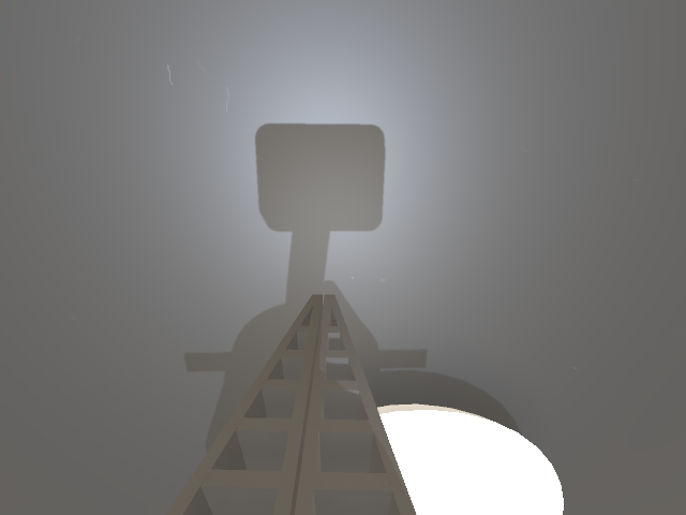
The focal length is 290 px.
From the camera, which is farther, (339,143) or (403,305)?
(403,305)

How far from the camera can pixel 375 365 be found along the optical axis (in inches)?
6.82

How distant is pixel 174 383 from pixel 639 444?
0.311 metres

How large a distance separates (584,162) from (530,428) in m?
0.168

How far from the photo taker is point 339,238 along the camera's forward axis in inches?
5.86

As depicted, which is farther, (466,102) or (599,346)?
(599,346)

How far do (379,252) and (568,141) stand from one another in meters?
0.104

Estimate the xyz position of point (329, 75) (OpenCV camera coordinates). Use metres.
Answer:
(-0.006, -0.078, 0.127)

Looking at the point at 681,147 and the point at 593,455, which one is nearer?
the point at 681,147

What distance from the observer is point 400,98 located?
13.1 centimetres

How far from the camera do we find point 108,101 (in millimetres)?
125

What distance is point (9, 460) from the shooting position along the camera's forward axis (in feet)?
0.589

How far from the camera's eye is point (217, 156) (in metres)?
0.134

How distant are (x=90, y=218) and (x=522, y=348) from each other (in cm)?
24.0

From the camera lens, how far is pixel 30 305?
15.0 cm

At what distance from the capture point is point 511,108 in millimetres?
135

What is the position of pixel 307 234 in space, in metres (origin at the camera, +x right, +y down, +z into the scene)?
(-0.018, -0.012, 0.147)

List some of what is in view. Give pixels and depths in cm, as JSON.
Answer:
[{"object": "bowl", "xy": [468, 464], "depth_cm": 19.4}]
